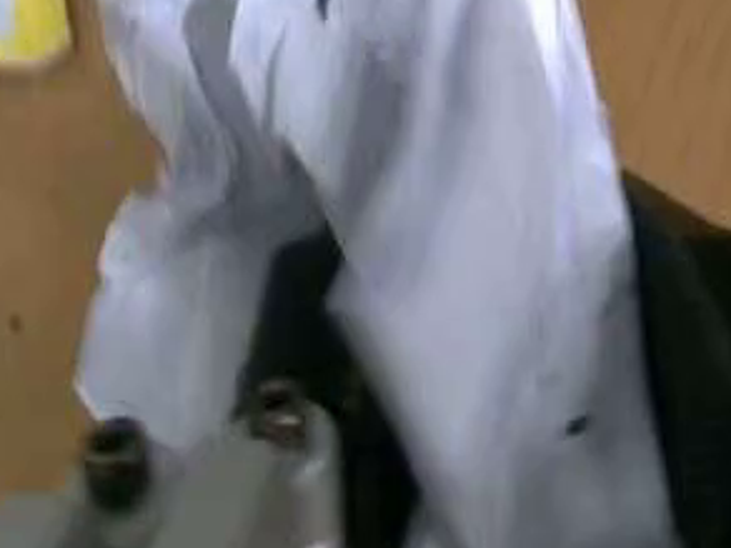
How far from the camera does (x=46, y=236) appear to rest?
0.185m

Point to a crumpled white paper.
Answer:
(401, 196)

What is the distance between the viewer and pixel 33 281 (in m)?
0.182

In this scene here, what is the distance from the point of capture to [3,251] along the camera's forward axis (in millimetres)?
185

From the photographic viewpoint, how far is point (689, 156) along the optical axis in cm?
17.2

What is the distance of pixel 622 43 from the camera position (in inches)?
7.12

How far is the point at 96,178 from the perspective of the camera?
18.7 cm

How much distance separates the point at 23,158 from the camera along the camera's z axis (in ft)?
0.625

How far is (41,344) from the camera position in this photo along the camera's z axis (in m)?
0.178
